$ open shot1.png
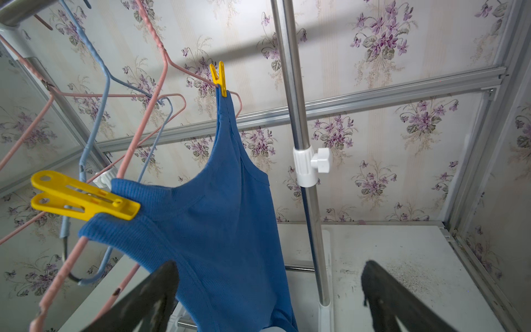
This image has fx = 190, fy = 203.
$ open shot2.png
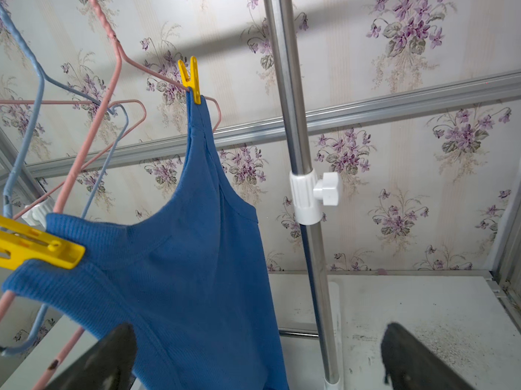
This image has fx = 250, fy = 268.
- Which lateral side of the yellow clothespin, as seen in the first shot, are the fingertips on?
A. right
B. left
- A
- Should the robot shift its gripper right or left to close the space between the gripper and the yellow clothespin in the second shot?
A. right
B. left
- B
